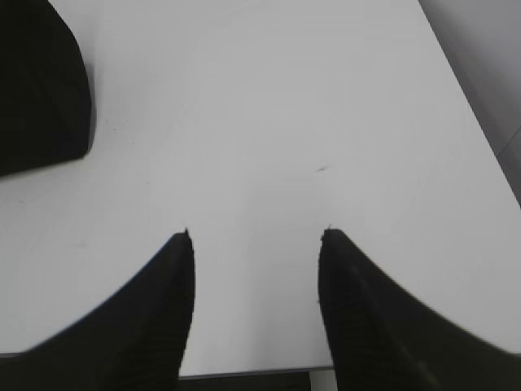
Given the gripper's current pointing direction, how far ahead of the fingertips is the bag located at (41, 89)? Reply in plain English. -> Only counting the approach direction, the bag located at (41, 89) is forward of the fingertip plane by 240 mm.
Say whether the bag located at (41, 89) is left of the gripper. -> Yes
